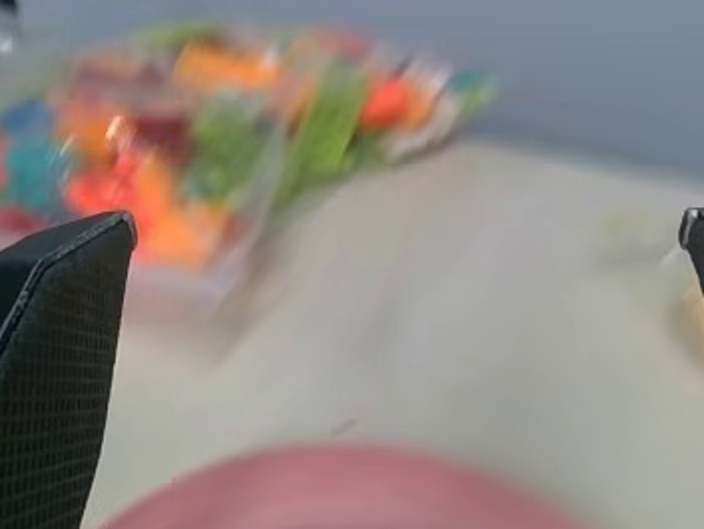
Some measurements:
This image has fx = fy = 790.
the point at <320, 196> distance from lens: 49.1 cm
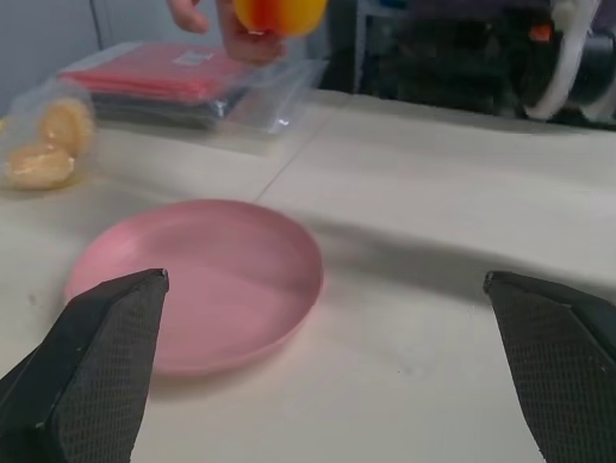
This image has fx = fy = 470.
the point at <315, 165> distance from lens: 55.4 cm
